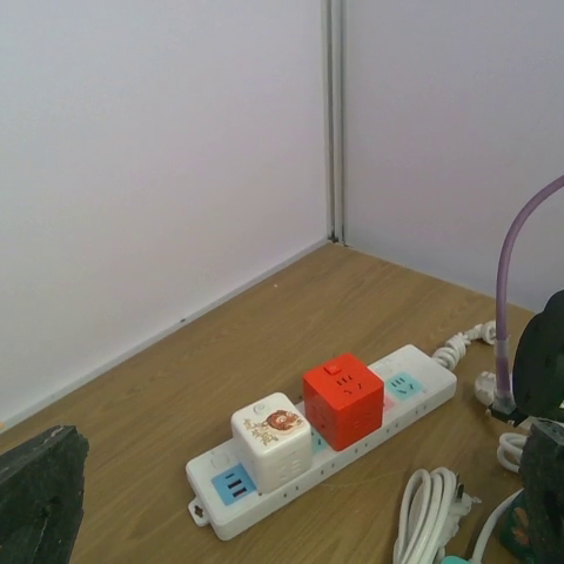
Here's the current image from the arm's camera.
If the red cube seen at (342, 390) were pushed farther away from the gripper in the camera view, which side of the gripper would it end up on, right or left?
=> right
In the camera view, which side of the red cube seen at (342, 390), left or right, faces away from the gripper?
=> right
